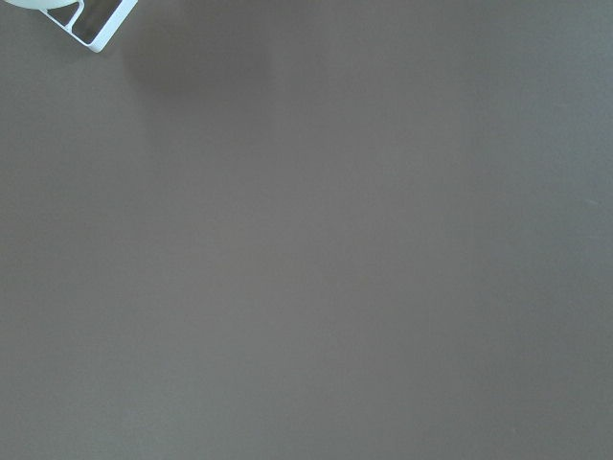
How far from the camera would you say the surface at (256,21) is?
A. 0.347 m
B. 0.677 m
A

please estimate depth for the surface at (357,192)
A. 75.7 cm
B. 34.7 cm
B

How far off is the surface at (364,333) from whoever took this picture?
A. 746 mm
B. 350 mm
B

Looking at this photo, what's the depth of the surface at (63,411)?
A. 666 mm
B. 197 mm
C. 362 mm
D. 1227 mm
C

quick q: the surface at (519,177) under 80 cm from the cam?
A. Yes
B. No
A

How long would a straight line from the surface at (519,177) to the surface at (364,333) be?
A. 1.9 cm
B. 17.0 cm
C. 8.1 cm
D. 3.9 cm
B

